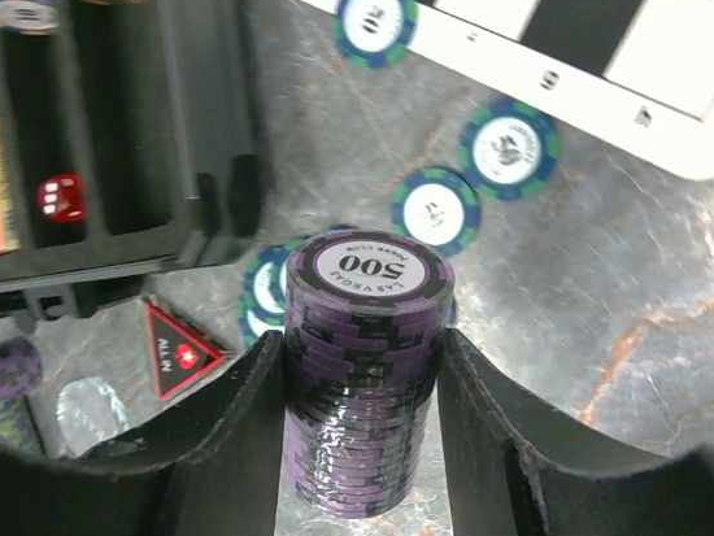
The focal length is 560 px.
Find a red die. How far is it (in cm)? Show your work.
Position in the image: (61, 190)
Opposite edges: (55, 177), (64, 222)
Size in the image = sqrt((64 - 55)^2 + (222 - 177)^2) = 46 px
True size ≈ 2.1 cm
Distance from the camera = focal length * true size / size in the image = 560 * 2.1 / 46 = 25.6 cm
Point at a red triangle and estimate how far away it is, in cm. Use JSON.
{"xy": [187, 356], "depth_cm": 31.7}
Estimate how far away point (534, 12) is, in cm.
21.5
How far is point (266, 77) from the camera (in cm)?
27.2
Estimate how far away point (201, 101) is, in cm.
23.3
